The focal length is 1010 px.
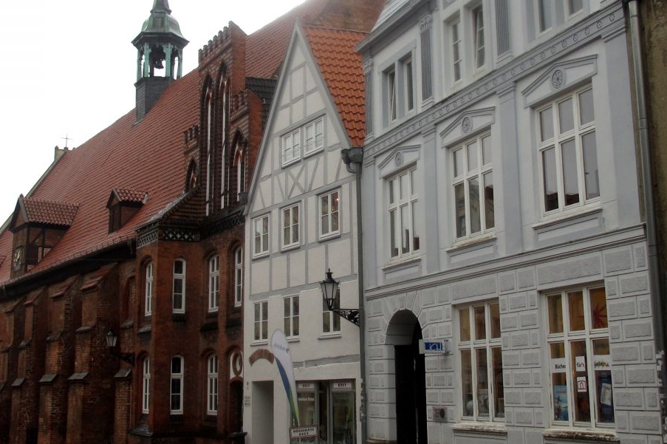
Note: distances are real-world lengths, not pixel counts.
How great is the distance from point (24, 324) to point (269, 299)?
2095 centimetres

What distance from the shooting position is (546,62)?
54.4 feet

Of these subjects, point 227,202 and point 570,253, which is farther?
point 227,202

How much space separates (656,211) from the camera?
14181 millimetres

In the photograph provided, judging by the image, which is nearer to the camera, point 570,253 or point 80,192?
point 570,253

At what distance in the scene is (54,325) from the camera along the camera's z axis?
42480 mm

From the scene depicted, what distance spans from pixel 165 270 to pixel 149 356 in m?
2.79

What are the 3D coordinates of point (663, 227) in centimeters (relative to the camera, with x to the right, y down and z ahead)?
(456, 8, 1407)

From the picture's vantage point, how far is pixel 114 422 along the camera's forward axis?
34935mm

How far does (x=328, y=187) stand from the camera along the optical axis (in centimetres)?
2486

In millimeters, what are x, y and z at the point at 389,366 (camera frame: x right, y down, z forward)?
(1194, 3069, 21726)

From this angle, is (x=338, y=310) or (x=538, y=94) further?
(x=338, y=310)

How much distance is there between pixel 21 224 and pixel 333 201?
2591cm

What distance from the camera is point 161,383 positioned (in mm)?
32029

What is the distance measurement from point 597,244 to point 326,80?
468 inches

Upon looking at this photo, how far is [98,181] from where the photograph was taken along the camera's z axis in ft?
155

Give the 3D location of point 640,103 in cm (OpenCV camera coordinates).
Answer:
(435, -168, 1436)

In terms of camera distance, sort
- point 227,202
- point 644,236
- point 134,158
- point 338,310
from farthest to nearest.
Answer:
point 134,158
point 227,202
point 338,310
point 644,236

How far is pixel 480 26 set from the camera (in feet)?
63.2

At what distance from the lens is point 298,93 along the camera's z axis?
27.2m

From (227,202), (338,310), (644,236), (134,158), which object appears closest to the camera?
(644,236)

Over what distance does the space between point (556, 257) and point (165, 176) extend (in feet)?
80.3

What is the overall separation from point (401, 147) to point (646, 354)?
8663 mm
